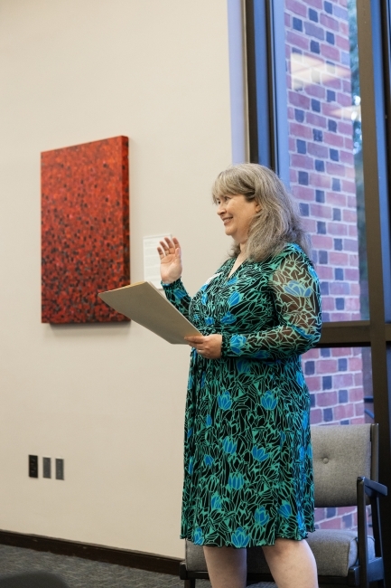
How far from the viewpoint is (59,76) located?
4406 millimetres

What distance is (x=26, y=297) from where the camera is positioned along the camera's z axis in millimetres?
4527

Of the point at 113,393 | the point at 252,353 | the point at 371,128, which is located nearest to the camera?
the point at 252,353

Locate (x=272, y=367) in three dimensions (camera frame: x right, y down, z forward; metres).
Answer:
(0.23, 0.22, 2.33)

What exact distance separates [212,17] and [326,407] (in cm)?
193

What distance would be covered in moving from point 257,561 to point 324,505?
41 centimetres

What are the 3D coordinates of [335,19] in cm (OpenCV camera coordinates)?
(64, -125, 358)

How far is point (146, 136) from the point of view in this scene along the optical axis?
13.2ft

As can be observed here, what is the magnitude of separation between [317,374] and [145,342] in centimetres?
90

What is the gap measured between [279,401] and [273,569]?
0.49 meters

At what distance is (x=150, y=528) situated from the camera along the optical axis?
12.8ft

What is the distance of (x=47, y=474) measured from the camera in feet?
14.3

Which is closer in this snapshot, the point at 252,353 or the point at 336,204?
the point at 252,353

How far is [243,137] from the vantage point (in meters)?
3.77

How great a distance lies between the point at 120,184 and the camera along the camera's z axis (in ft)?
13.3

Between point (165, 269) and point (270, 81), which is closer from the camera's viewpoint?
point (165, 269)

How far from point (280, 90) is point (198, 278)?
1000 millimetres

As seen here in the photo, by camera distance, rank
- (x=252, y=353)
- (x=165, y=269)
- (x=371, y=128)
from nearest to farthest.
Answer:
(x=252, y=353) → (x=165, y=269) → (x=371, y=128)

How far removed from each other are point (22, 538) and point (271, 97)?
2.75m

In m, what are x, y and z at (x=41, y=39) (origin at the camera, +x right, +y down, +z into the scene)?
(-0.88, -1.46, 4.50)

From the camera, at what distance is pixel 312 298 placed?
91.0 inches

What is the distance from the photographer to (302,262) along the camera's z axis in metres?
2.36

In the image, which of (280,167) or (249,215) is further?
(280,167)
